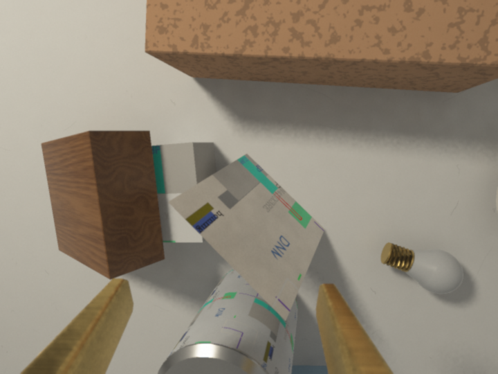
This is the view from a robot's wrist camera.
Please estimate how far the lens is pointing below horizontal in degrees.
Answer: 75
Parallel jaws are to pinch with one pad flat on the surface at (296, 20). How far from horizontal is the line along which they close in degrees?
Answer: 90
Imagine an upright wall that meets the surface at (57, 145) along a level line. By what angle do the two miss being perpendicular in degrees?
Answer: 29
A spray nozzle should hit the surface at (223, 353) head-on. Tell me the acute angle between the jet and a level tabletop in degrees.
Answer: 45
